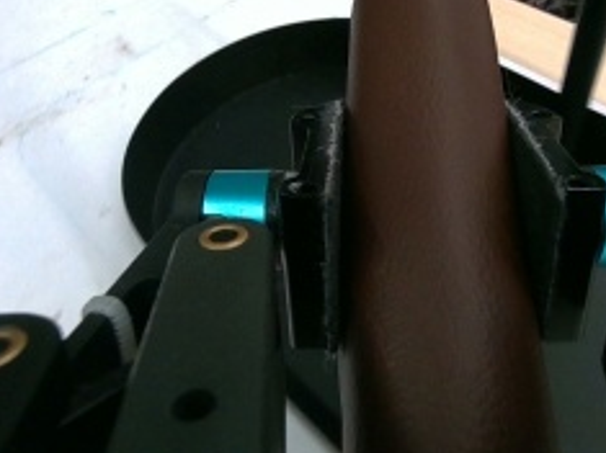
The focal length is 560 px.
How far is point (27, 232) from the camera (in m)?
0.239
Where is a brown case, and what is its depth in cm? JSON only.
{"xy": [437, 191], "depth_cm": 9.0}
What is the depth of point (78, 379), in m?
0.063
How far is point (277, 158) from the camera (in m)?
0.253
